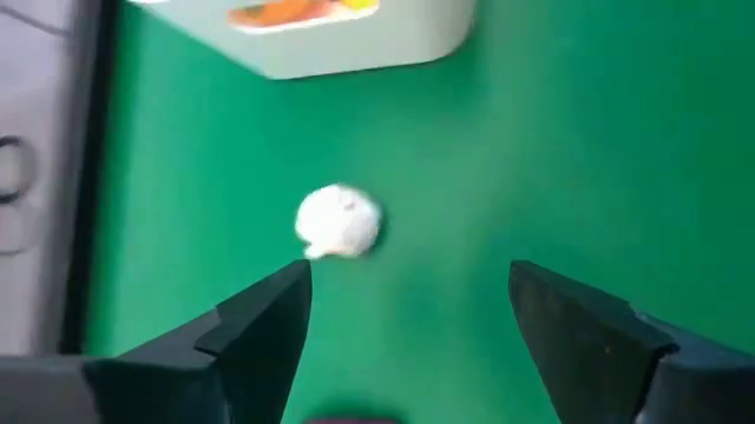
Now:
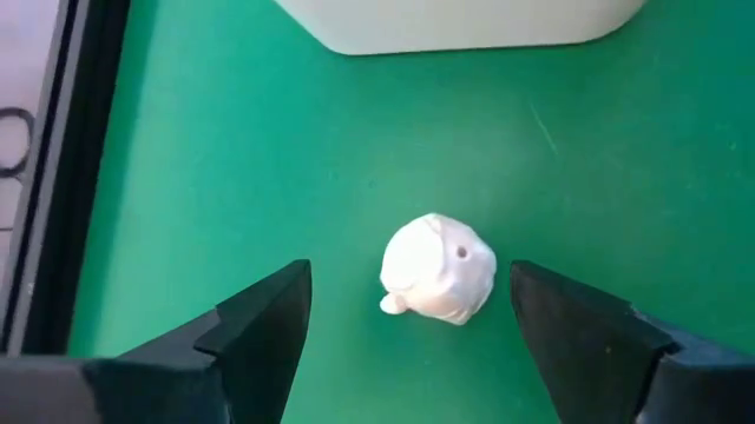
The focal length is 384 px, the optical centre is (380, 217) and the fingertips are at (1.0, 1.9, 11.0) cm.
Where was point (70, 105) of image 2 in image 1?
[74, 138]
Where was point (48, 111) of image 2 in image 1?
[58, 143]
